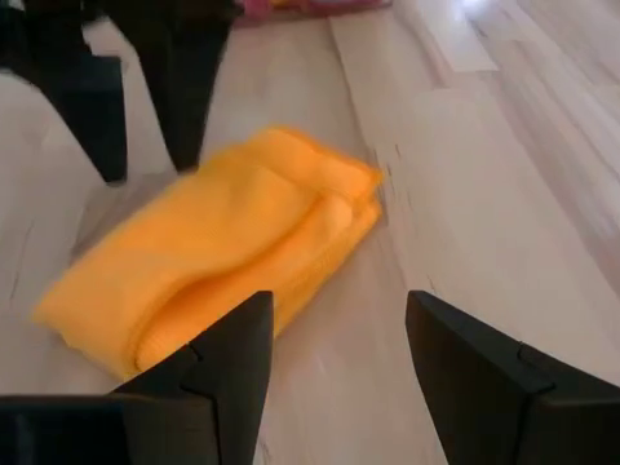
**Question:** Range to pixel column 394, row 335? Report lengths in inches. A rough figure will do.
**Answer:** 8 in.

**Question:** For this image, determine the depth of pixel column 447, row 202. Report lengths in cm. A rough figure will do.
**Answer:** 26 cm.

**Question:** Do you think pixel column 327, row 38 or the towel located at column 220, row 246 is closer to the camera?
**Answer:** The towel located at column 220, row 246.

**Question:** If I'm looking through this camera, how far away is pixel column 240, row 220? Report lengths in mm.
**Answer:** 219 mm.

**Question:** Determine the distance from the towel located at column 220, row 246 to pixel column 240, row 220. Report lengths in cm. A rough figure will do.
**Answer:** 2 cm.

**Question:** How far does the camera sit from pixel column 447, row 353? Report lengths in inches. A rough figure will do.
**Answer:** 3 in.

